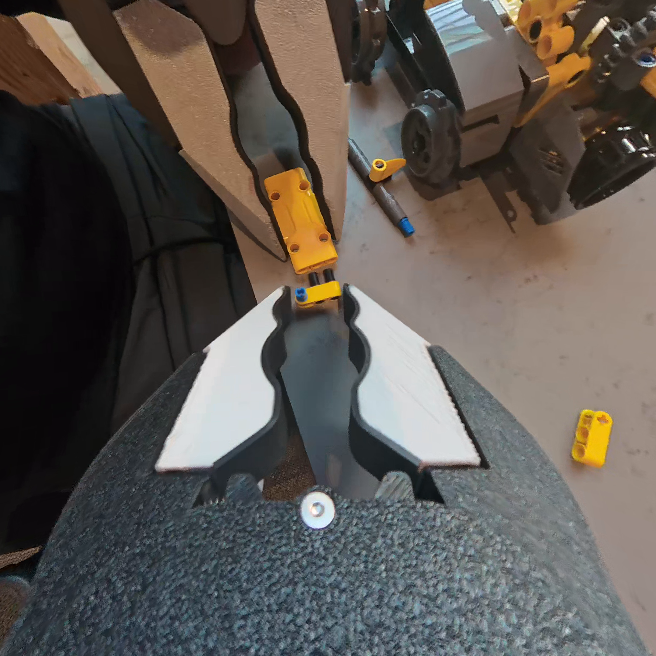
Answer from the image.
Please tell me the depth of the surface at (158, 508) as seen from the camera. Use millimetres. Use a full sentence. The camera is separated from the surface at (158, 508) by 55 millimeters.
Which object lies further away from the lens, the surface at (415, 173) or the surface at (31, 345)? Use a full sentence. Checking the surface at (415, 173) against the surface at (31, 345), the farther from the camera turns out to be the surface at (31, 345).
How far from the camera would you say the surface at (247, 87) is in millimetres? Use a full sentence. Seen from the camera, the surface at (247, 87) lies at a depth of 179 millimeters.
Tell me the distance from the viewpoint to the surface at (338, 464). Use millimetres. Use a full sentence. The depth of the surface at (338, 464) is 139 millimeters.
